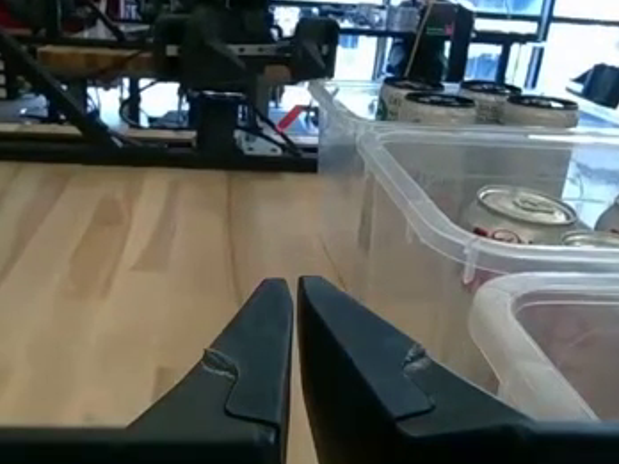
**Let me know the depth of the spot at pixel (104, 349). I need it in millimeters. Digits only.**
378

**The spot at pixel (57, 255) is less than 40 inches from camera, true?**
yep

